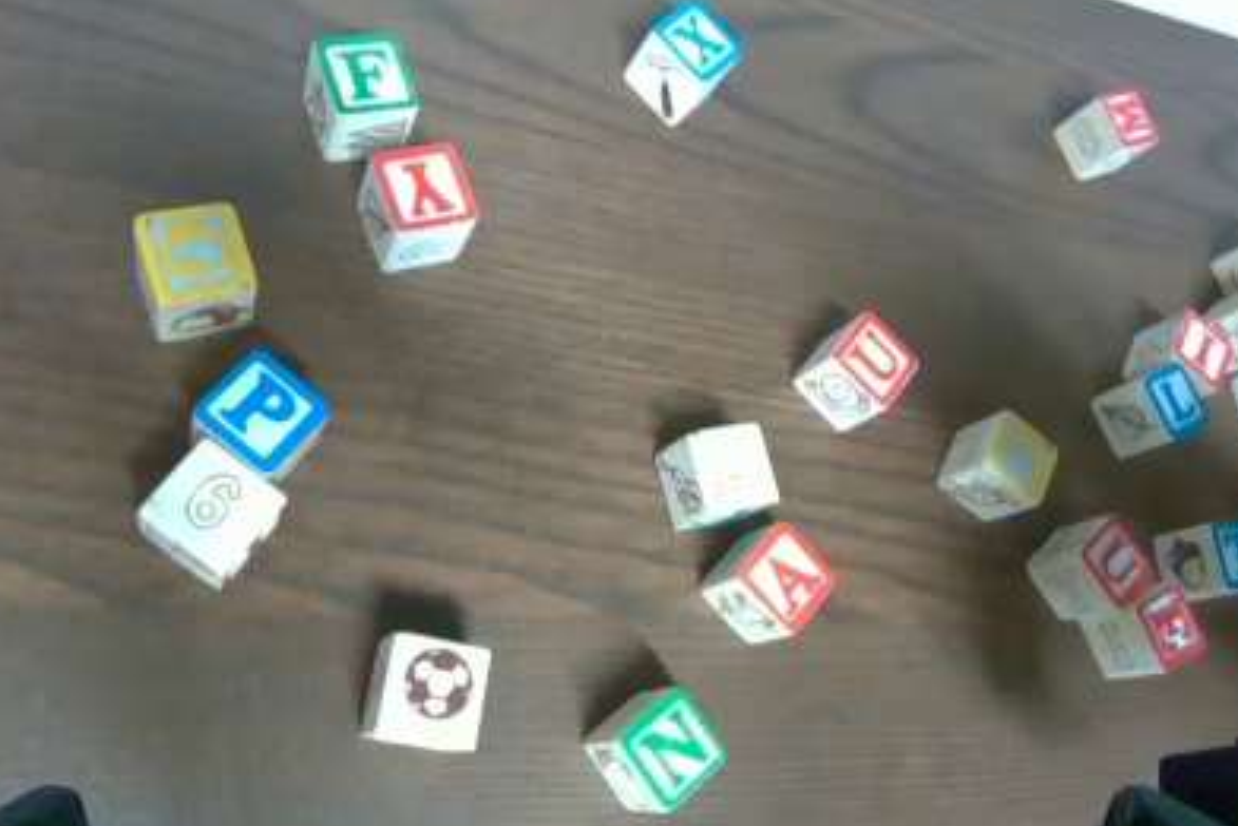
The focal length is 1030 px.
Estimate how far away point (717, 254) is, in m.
0.422
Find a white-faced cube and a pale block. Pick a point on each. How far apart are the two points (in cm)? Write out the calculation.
White-faced cube: pixel (213, 504), depth ≈ 29.4 cm
Pale block: pixel (432, 672), depth ≈ 30.5 cm
Difference in the image plane ≈ 7.9 cm
Depth difference = 30.5 − 29.4 = 1.1 cm
Straight-line distance = √(difference in the image plane² + depth difference²) = √(7.9² + 1.1²) = 8.0 cm
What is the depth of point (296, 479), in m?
0.336
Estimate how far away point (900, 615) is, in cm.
40.8
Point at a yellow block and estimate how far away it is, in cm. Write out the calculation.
Pixel: (191, 251)
Edges: (139, 265), (246, 248)
Size in the image = √((246 − 139)² + (265 − 248)²) = 108 px
True size ≈ 3.1 cm
Depth = focal length × true size ÷ size in the image = 1030 × 3.1 ÷ 108 = 29.6 cm
